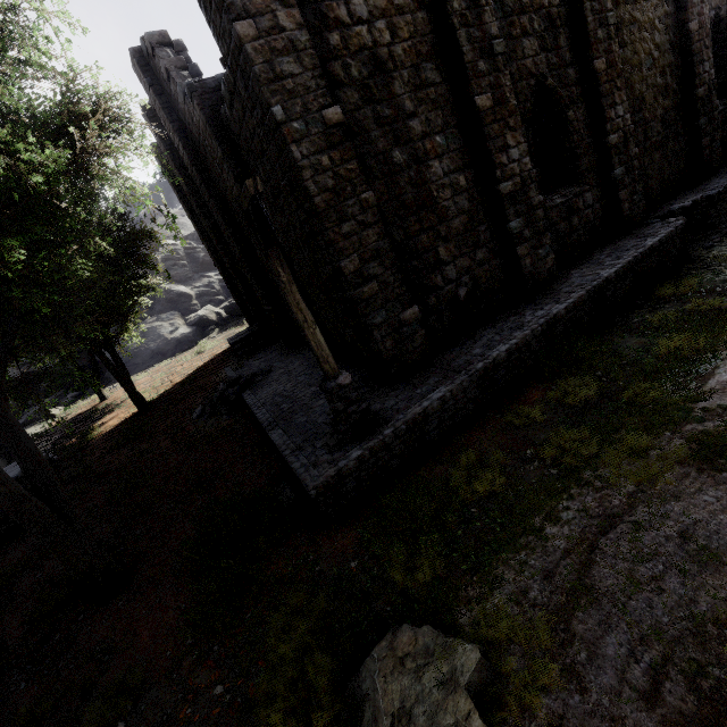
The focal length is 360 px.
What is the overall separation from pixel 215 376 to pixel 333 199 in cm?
1420

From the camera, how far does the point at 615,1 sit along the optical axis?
10625 millimetres

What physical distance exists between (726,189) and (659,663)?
14.6m

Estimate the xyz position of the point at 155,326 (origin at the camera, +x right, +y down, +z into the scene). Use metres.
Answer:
(-17.62, -3.12, 30.72)

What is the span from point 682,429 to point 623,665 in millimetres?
3432

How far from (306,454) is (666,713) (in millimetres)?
5940

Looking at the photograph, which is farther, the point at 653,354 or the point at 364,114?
the point at 364,114

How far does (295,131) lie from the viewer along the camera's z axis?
690cm

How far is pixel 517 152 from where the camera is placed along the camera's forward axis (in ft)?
30.2

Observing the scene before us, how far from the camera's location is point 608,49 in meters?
10.3

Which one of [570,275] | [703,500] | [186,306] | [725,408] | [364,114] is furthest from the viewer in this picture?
[186,306]

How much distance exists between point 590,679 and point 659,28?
694 inches

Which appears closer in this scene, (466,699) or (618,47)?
(466,699)

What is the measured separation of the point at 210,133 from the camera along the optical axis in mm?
10781

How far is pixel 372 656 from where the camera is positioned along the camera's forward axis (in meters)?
3.78

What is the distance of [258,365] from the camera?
1733 cm

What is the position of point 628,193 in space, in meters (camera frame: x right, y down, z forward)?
(8.35, -5.34, 11.44)

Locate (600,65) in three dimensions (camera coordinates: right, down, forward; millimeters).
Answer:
(6612, -8325, 10148)

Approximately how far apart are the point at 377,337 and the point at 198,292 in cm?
3139

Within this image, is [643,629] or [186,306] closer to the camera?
[643,629]

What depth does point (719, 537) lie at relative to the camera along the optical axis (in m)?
3.76

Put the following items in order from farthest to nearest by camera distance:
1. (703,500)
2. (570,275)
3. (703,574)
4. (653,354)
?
(570,275) > (653,354) > (703,500) > (703,574)

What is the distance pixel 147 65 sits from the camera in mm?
13875
